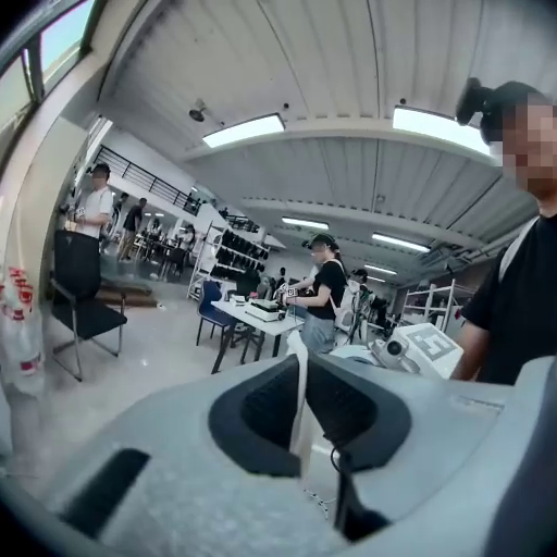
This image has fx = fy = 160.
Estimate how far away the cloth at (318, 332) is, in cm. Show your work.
Physical size ~ 25.2 cm
Endpoints: (303, 327), (333, 337)
Size in pixels = sqrt((333 - 303)**2 + (337 - 327)**2) = 32 px
Distance = focal length * physical size / size in pixels = 160 * 25.2 / 32 = 126.0 cm
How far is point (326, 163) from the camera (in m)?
2.083
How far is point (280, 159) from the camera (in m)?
2.248
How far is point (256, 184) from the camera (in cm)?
319.1
